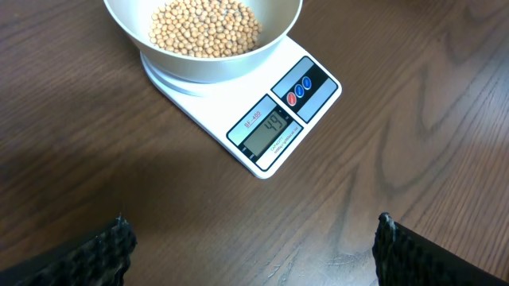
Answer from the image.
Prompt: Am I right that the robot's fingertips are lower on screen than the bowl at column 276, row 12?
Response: Yes.

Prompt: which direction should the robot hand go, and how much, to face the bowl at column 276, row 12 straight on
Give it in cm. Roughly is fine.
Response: Right: 2 cm, up: 8 cm.

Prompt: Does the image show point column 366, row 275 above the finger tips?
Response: No.

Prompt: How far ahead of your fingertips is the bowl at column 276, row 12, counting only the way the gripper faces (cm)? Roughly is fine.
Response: Approx. 22 cm.

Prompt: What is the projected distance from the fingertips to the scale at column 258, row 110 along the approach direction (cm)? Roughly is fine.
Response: Approx. 19 cm.

